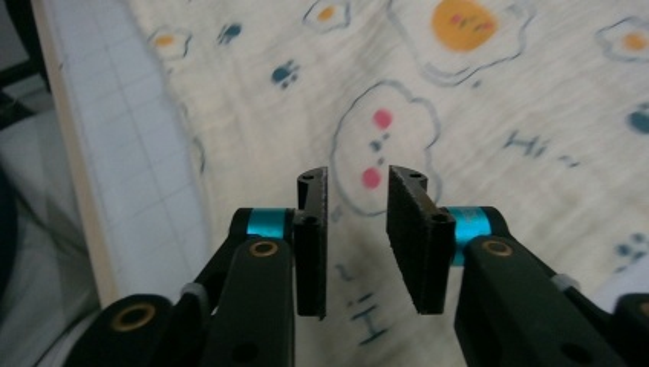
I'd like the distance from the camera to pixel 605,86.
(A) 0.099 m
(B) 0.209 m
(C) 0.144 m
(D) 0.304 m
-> (C) 0.144 m
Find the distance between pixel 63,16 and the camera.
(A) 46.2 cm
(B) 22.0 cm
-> (B) 22.0 cm
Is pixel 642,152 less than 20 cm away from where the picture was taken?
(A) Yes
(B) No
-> (A) Yes
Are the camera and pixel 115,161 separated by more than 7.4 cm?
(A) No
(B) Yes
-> (B) Yes
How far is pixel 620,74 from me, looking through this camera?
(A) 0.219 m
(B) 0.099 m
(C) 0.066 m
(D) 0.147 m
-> (D) 0.147 m
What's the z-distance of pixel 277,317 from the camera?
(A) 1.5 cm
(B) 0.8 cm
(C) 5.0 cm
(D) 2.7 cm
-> (C) 5.0 cm
